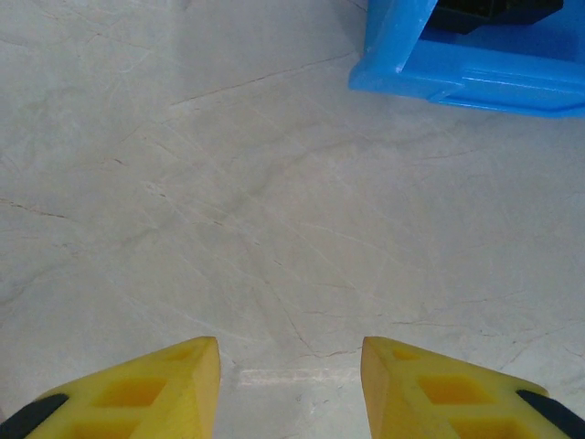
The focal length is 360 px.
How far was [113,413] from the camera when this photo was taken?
5.8 centimetres

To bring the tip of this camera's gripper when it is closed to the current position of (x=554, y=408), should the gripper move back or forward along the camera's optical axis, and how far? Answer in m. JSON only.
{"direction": "back", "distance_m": 0.035}

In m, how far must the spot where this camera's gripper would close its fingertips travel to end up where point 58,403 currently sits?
0.05

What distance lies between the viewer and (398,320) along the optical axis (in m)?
0.21

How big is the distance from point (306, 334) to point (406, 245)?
7.7cm

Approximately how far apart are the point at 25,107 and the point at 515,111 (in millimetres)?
245

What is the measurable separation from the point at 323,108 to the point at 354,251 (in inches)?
3.20

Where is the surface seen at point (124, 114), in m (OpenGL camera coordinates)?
(-0.083, 0.054, -0.181)

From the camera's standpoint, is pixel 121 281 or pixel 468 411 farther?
pixel 121 281

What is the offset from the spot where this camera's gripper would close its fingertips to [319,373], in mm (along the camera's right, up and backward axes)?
(18, -54, -117)

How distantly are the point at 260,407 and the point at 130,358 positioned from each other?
0.08 metres

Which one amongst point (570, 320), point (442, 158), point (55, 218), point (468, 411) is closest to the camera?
point (468, 411)

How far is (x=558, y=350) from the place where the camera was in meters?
0.23

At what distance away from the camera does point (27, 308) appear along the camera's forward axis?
7.31 inches

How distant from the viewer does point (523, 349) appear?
0.23m

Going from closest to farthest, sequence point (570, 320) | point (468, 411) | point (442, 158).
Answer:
1. point (468, 411)
2. point (442, 158)
3. point (570, 320)

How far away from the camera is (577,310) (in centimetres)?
22.6

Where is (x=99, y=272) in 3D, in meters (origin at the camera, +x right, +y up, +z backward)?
(-0.099, -0.027, -0.188)

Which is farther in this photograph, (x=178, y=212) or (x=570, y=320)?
(x=570, y=320)

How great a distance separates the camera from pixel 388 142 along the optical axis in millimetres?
200

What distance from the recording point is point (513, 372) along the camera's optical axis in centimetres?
22.5

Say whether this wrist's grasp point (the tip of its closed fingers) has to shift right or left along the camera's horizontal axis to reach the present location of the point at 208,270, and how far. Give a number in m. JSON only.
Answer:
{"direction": "left", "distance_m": 0.043}

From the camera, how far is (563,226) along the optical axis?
21.9cm

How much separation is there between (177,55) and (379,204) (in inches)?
5.25

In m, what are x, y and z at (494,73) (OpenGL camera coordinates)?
(0.085, 0.060, -0.146)

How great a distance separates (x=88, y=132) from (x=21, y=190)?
0.147 ft

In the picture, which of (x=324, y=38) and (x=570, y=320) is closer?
(x=324, y=38)
